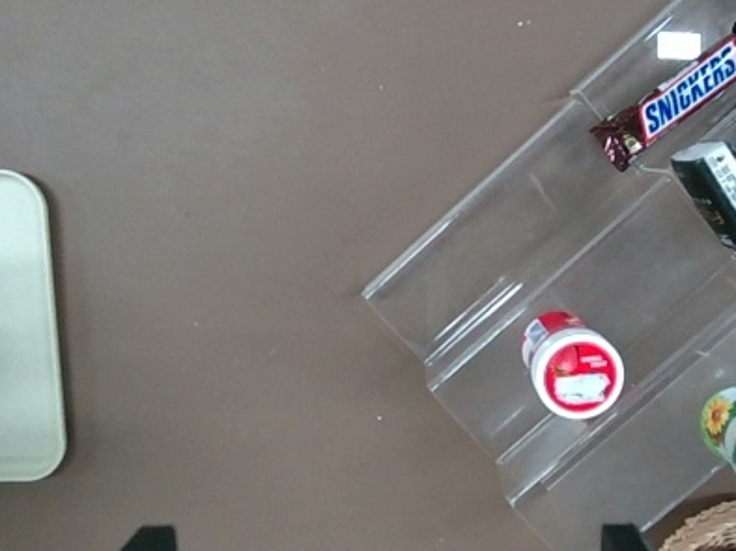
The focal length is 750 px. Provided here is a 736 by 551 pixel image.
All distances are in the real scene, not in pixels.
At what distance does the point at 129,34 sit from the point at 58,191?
138 millimetres

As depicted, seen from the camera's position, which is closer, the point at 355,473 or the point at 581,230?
the point at 581,230

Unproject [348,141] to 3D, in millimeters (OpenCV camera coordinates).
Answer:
(-15, -108, 597)

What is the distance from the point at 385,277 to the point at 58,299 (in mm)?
270

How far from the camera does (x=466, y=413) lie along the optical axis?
0.595 meters

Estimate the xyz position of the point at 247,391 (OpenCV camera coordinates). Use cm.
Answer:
(-10.1, 9.8, 63.8)

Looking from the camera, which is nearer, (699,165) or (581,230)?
(699,165)

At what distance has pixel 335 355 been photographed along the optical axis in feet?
2.048

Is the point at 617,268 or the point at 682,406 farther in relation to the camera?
the point at 617,268

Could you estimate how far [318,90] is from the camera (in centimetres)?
59.3

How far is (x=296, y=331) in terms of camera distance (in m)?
0.626

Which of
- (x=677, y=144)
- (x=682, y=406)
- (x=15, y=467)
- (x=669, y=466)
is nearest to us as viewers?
(x=682, y=406)

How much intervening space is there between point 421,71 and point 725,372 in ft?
1.040

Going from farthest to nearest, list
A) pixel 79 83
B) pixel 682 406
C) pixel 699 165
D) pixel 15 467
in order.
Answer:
pixel 15 467, pixel 79 83, pixel 682 406, pixel 699 165

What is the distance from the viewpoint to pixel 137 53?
60.4 cm

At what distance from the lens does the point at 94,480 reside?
0.665 meters

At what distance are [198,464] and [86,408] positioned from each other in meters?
0.105

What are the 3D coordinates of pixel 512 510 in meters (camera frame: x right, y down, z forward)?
(0.123, 0.200, 0.621)

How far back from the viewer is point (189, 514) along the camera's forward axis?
2.160 feet

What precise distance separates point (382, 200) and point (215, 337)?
0.180m

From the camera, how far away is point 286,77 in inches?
23.37

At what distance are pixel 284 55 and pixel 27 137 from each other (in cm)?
21.7

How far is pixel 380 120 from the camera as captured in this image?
59.1 cm
